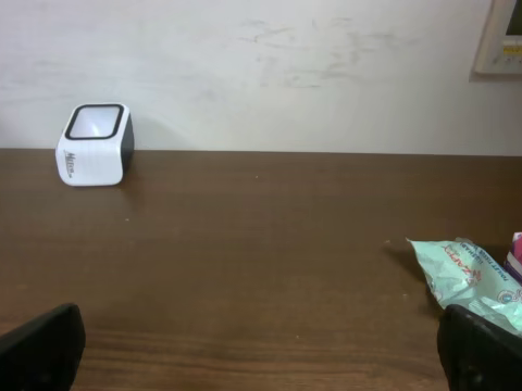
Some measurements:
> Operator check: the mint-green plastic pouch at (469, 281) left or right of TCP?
Pretty sure it's right.
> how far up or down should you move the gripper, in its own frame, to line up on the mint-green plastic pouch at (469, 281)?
You'd move 0.119 metres down.
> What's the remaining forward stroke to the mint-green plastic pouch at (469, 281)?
Roughly 0.168 metres ahead of the tips.
